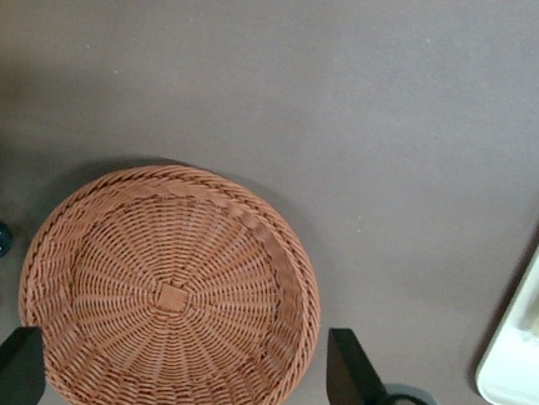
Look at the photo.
Sideways move to line up with the reddish-brown wicker basket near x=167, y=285, please. Left by 4.6 cm
If the end effector travels 10 cm straight along where it's pointed, does it stop short of the reddish-brown wicker basket? Yes
